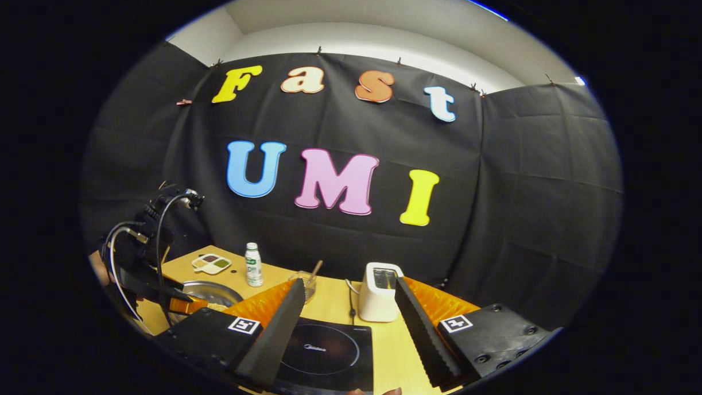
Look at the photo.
Who is nearer to the camera, the toaster at (379,291) or the spot at (392,240)?
[1] the spot at (392,240)
[2] the toaster at (379,291)
2
The spot at (418,271) and the spot at (468,140): distance?
[1] 0.89 metres
[2] 0.46 metres
[3] 0.24 metres
1
Distance of the spot at (210,241) relative to the toaster at (379,291)?
[1] 0.96 metres
[2] 1.85 metres
1
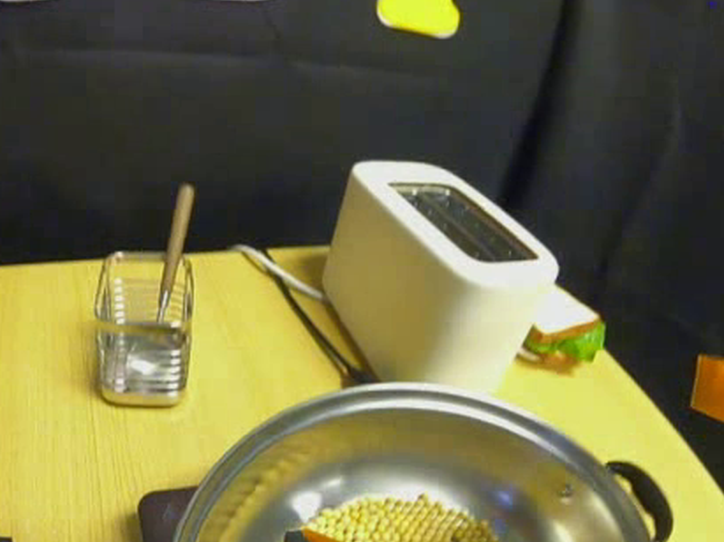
Who is nearer to the camera, the spot at (224,358) or the spot at (73,456)?
[1] the spot at (73,456)
[2] the spot at (224,358)
1
The spot at (60,115) and the spot at (73,456): distance?
[1] 0.21 metres
[2] 0.43 metres
2
Distance of the spot at (111,162) relative to the spot at (571,164)?
[1] 1.56 metres
[2] 0.79 metres
2
